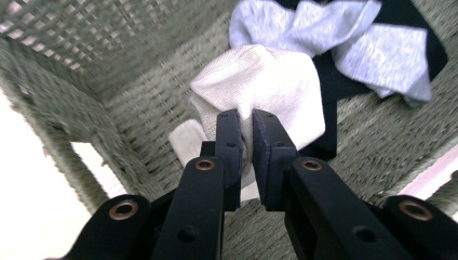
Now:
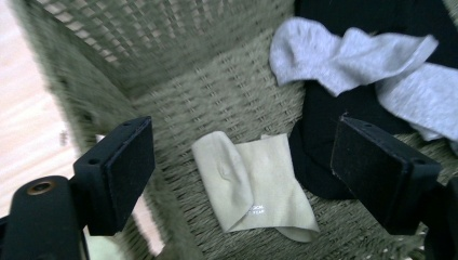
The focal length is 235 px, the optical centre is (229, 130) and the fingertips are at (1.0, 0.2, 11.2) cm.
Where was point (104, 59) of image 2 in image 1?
[67, 67]
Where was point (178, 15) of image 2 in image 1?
[133, 13]
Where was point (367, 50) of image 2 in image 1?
[319, 20]
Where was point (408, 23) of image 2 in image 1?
out of view
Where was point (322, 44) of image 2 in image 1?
[277, 21]
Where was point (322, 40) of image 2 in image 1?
[276, 16]
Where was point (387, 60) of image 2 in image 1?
[337, 27]
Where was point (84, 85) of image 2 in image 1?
[49, 97]
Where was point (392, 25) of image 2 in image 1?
out of view
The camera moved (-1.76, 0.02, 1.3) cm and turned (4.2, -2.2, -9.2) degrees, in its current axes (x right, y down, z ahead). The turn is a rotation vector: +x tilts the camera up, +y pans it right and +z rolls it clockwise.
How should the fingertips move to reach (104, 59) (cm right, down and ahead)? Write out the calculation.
In image 1: (67, 67)
Lens distortion: small
With the camera's turn undone = (67, 67) rotated by (-4.2, 2.2, 9.2) degrees = (93, 63)
Parallax in x = 93 - 104 = -11 px
Pixels from centre = 93 - 229 = -136 px
Depth = (focal length * move right - pixels from centre * move ahead) / parallax = (235 * (-1.76) - (-136) * 1.3) / (-11) = (-413.6 - (-176.8)) / (-11) = -236.8 / (-11) = 21.5 cm
Right of the camera = (x - centre x) * depth / focal length = (104 - 229) * 21.5 / 235 = -11.4 cm
Down from the camera = (y - centre y) * depth / focal length = (59 - 130) * 21.5 / 235 = -6.5 cm
From the fingertips = (right, down, depth) - fingertips = (-11.4, -6.5, 21.5) - (1.0, 0.2, 11.2) = (-12.4, -6.7, 10.3) cm
Is that point where the fingertips would close? no
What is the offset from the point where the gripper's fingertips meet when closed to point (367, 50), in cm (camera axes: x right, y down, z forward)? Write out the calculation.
In image 1: (319, 20)
Lens distortion: small
With the camera's turn undone = (319, 20) rotated by (-4.2, 2.2, 9.2) degrees = (342, 55)
Parallax in x = 342 - 367 = -25 px
Pixels from centre = 342 - 229 = 113 px
Depth = (focal length * move right - pixels from centre * move ahead) / parallax = (235 * (-1.76) - 113 * 1.3) / (-25) = (-413.6 - 146.9) / (-25) = -560.5 / (-25) = 22.4 cm
Right of the camera: about 13.3 cm
Down from the camera: about -7.7 cm
From the fingertips = (right, down, depth) - fingertips = (13.3, -7.7, 22.4) - (1.0, 0.2, 11.2) = (12.3, -7.9, 11.2) cm
Is that point where the fingertips would close? no
